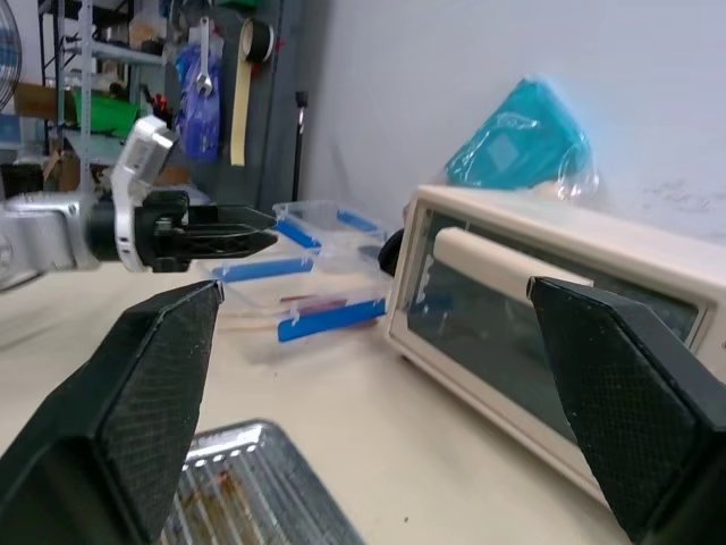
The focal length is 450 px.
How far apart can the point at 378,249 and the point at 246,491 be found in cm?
46.7

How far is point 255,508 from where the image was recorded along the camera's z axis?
10.29 inches

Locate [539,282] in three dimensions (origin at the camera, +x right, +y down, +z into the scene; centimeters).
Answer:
(4.1, 0.2, 10.1)

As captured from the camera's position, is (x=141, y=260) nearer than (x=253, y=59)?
Yes

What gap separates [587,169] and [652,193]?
3.58 inches

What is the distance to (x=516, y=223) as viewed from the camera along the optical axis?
0.358 meters

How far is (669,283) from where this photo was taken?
0.278 m

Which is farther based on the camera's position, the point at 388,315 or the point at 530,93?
the point at 530,93

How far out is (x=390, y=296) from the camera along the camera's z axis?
450mm

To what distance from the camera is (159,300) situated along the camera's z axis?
0.269 ft

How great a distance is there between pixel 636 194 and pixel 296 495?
0.598m

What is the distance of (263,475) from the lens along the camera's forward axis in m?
0.287

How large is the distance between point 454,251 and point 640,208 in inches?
16.42

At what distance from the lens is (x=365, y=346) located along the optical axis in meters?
0.520

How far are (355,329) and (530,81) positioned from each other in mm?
470

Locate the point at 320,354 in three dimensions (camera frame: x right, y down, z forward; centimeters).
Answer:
(-4.0, 9.1, 48.7)

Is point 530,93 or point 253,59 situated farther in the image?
point 253,59

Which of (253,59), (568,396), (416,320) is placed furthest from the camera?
(253,59)

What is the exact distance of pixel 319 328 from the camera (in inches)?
16.73

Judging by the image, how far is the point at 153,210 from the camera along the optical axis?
33.1cm

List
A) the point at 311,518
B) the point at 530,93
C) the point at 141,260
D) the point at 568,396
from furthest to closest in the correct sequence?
the point at 530,93
the point at 141,260
the point at 311,518
the point at 568,396

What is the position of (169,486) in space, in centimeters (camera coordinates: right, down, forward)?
(-3.0, 3.5, 7.1)

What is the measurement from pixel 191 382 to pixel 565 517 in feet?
1.107
